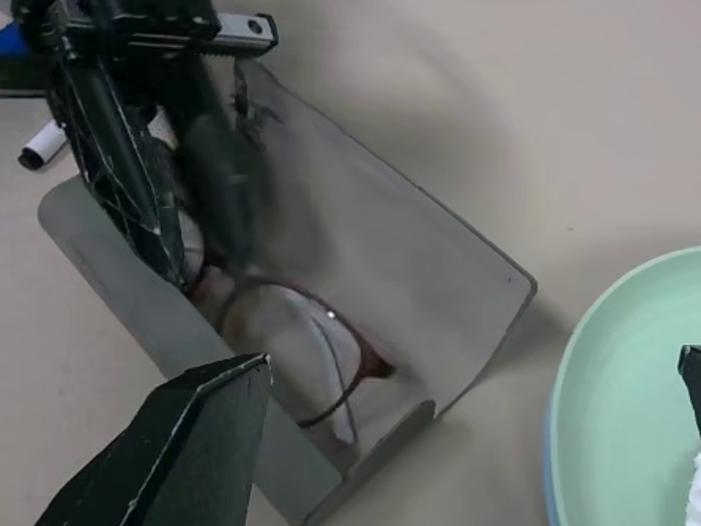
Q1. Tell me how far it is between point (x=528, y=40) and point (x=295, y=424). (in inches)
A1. Approximately 10.4 inches

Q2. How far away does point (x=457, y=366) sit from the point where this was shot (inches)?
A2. Approximately 8.9 inches

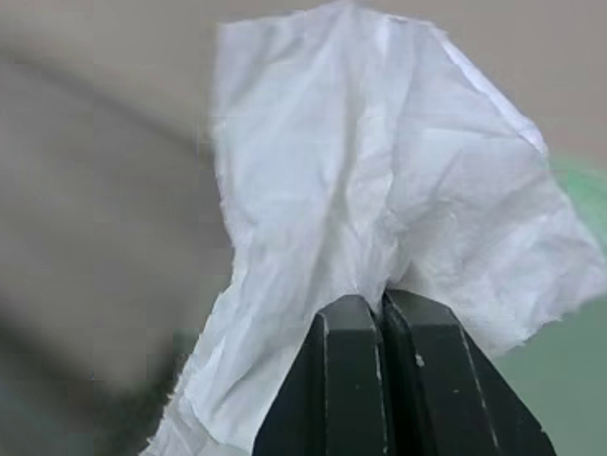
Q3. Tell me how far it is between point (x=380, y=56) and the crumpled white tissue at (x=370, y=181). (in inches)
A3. Approximately 0.9 inches

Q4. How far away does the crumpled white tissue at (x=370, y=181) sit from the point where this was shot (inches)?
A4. Approximately 4.1 inches

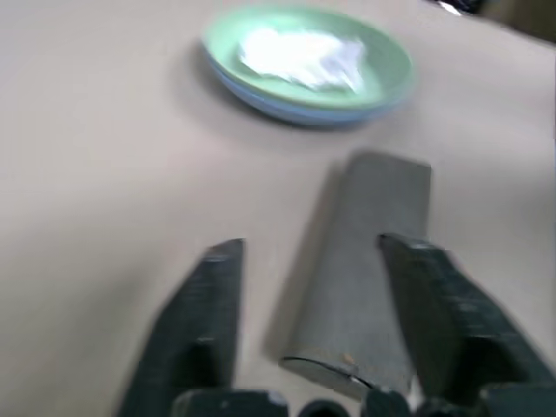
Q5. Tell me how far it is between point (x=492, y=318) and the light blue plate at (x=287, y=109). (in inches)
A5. Approximately 8.8 inches

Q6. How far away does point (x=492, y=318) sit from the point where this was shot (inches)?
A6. Approximately 2.6 inches

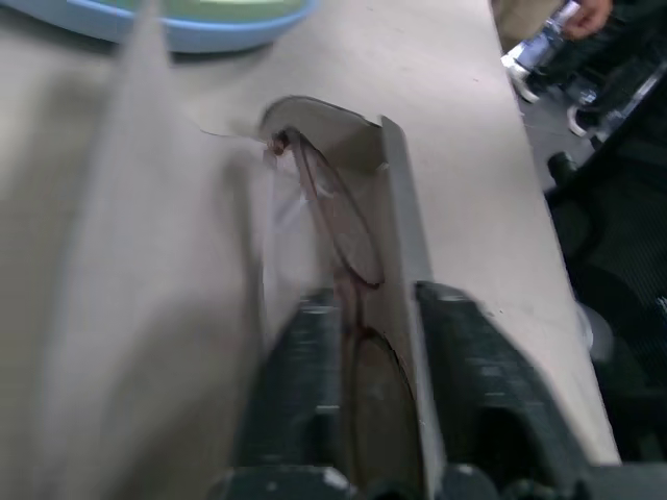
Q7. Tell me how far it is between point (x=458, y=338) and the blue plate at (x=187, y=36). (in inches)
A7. Approximately 5.8 inches

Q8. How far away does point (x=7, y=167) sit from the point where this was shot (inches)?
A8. Approximately 4.7 inches

